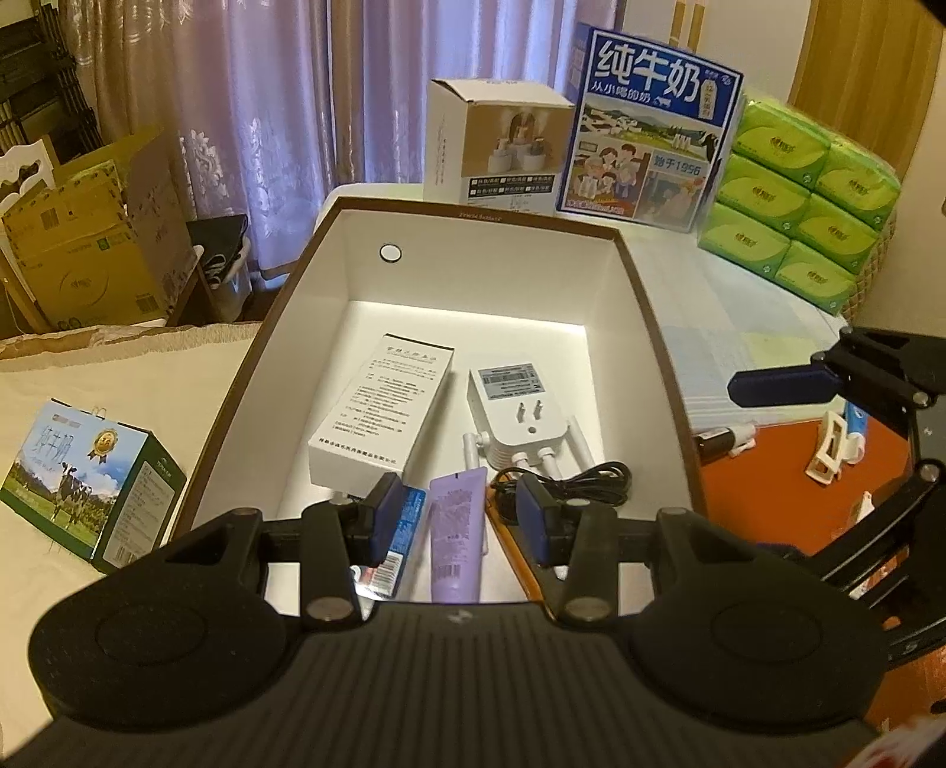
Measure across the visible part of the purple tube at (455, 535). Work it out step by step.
Actual size ≈ 3.4 cm
Edge pixels: (430, 535), (483, 535)
Size in the image = 483 - 430 = 53 px
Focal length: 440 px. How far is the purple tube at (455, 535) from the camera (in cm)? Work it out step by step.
Depth = focal length × actual size / size in the image = 440 × 3.4 / 53 = 28.2 cm
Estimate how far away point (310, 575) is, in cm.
7.1
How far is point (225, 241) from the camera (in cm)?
128.7
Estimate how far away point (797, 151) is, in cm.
39.5
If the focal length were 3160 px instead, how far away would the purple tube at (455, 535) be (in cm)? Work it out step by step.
Depth = focal length × actual size / size in the image = 3160 × 3.4 / 53 = 202.7 cm
